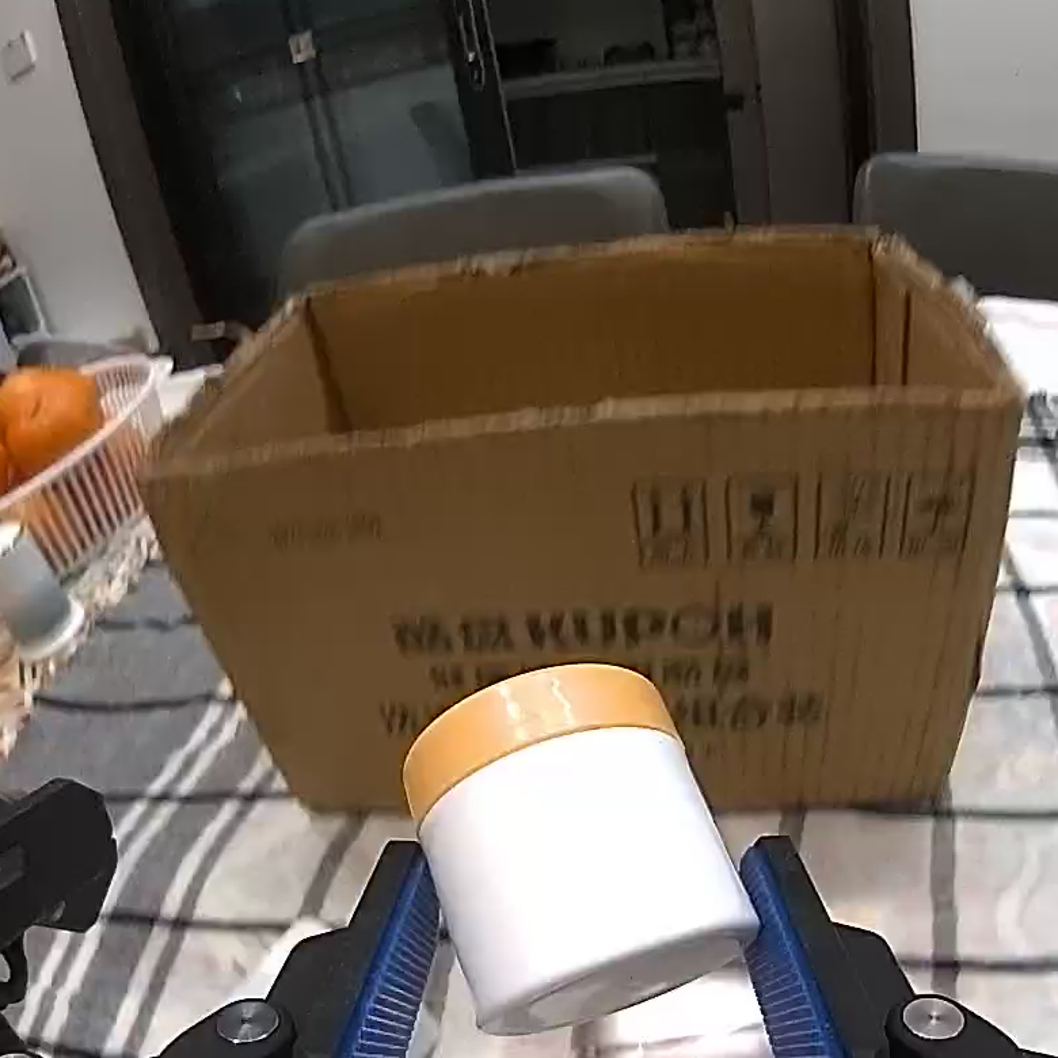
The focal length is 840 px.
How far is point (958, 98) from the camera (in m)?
1.079
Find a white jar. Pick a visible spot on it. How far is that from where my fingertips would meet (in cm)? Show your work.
Where the fingertips would meet: pixel (591, 877), depth ≈ 12.9 cm
White jar: pixel (579, 867), depth ≈ 9.5 cm
Ahead = object depth - fingertip depth = 9.5 - 12.9 = -3.4 cm
Right of the fingertips ≈ -0.2 cm
Down from the fingertips ≈ -1.1 cm
Distance = sqrt(ahead^2 + right^2 + down^2) = sqrt((-3.4)^2 + (-0.2)^2 + (-1.1)^2) = 3.6 cm
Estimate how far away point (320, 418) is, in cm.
31.9
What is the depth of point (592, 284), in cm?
29.4
